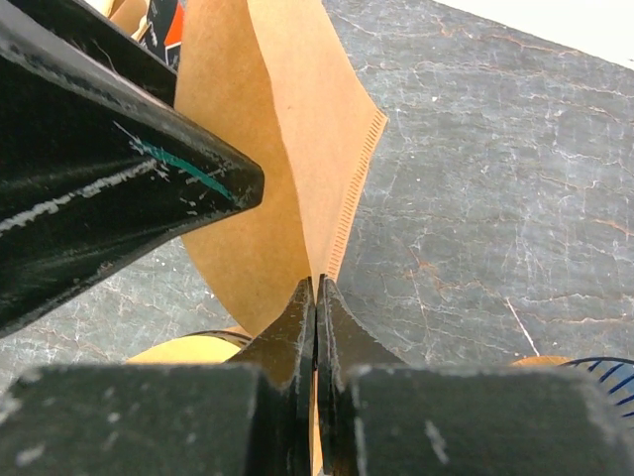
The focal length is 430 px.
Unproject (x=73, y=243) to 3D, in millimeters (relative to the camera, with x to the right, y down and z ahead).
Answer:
(-53, 1, 93)

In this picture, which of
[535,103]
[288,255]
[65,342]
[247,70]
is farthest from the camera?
[535,103]

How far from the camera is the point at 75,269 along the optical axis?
0.095m

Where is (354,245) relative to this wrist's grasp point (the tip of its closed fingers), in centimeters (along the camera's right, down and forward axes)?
(3.6, -1.0, 26.2)

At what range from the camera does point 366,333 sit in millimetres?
94

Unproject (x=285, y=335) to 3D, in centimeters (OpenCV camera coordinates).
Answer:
(-0.7, 2.1, 9.3)

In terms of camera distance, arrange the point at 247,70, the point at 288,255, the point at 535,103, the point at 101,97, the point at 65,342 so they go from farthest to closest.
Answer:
the point at 535,103
the point at 65,342
the point at 288,255
the point at 247,70
the point at 101,97

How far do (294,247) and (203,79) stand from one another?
5.5 centimetres

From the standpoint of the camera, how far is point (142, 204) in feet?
0.327

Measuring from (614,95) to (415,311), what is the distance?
31.2 cm

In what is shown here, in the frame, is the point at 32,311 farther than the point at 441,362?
No

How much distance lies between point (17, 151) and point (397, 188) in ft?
1.233

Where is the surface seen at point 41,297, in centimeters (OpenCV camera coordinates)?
(-5.8, 1.3, 9.1)

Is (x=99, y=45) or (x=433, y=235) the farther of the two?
(x=433, y=235)

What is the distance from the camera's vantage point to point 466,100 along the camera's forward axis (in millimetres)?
450

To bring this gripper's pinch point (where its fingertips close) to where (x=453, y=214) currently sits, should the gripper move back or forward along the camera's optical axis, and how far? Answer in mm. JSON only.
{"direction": "forward", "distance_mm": 264}

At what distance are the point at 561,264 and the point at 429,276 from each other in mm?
122

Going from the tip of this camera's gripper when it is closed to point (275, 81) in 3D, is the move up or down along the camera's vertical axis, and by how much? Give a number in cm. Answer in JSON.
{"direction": "up", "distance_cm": 6.0}

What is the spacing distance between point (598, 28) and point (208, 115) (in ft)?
1.663

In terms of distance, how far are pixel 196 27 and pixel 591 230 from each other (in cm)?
41.1

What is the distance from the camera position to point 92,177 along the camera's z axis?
88 mm

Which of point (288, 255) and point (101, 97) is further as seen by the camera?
point (288, 255)

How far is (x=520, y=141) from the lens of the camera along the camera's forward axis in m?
0.431

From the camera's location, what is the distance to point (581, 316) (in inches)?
14.78

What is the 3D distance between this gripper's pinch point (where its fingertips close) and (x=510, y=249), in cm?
30.9

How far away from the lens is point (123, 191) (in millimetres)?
94

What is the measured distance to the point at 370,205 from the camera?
1.387ft
